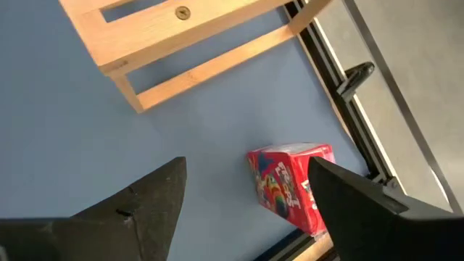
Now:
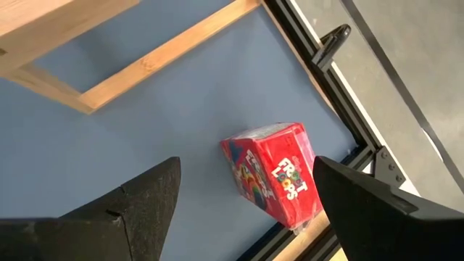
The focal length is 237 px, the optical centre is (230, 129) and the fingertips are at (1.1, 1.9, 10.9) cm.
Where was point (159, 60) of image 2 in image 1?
[204, 74]
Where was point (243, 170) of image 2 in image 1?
[269, 180]
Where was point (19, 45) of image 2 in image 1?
[136, 58]
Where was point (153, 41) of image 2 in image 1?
[200, 57]
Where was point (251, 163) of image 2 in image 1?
[280, 174]
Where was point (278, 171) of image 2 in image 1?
[306, 183]
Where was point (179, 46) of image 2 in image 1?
[223, 64]
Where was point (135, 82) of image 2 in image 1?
[181, 90]
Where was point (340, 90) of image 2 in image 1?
[359, 121]
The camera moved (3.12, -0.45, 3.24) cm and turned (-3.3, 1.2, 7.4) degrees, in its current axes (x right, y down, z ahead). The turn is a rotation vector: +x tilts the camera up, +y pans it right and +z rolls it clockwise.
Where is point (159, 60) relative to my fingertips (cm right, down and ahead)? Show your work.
In image 1: (204, 74)
Lens distortion: small
Without the rotation = (204, 74) rotated by (3.3, -1.2, -7.4) degrees = (191, 63)
Shift in x = 191 − 159 = 32 px
Pixels from centre = 191 − 230 = -39 px
Depth = (focal length × move right − pixels from centre × move ahead) / shift = (237 × 3.12 − (-39) × 3.24) / 32 = (739.44 − (-126.36)) / 32 = 865.8 / 32 = 27.1 cm
Right of the camera = (x − centre x) × depth / focal length = (159 − 230) × 27.1 / 237 = -8.1 cm
Down from the camera = (y − centre y) × depth / focal length = (60 − 129) × 27.1 / 237 = -7.9 cm
Offset = (right, down, depth) − fingertips = (-8.1, -7.9, 27.1) − (1.1, 1.9, 10.9) = (-9.2, -9.8, 16.2) cm
If I closed now, would that point be between the fingertips? no
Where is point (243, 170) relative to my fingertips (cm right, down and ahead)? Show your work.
In image 1: (269, 180)
Lens distortion: small
Without the rotation = (269, 180) rotated by (3.3, -1.2, -7.4) degrees = (269, 161)
Shift in x = 269 − 243 = 26 px
Pixels from centre = 269 − 230 = 39 px
Depth = (focal length × move right − pixels from centre × move ahead) / shift = (237 × 3.12 − 39 × 3.24) / 26 = (739.44 − 126.36) / 26 = 613.08 / 26 = 23.6 cm
Right of the camera = (x − centre x) × depth / focal length = (243 − 230) × 23.6 / 237 = 1.3 cm
Down from the camera = (y − centre y) × depth / focal length = (170 − 129) × 23.6 / 237 = 4.1 cm
Offset = (right, down, depth) − fingertips = (1.3, 4.1, 23.6) − (1.1, 1.9, 10.9) = (0.2, 2.2, 12.7) cm
If I closed now, would that point be between the fingertips? no
